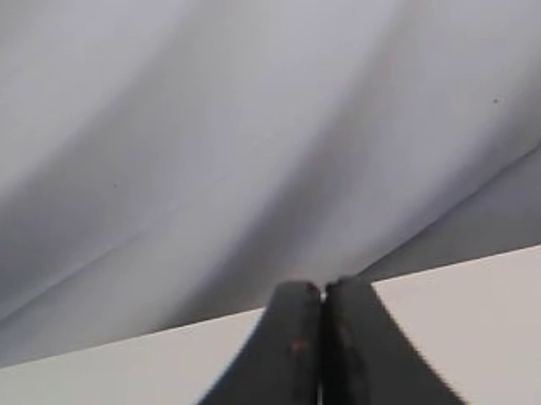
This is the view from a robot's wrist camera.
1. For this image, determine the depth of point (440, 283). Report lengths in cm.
Somewhere near 53.0 centimetres.
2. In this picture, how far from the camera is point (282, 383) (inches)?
The camera is 3.5 inches from point (282, 383).
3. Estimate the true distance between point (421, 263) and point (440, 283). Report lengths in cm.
About 23.4 centimetres, straight-line.
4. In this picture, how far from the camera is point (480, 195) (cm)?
Its depth is about 73.6 centimetres.
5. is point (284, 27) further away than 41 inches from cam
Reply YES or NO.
NO
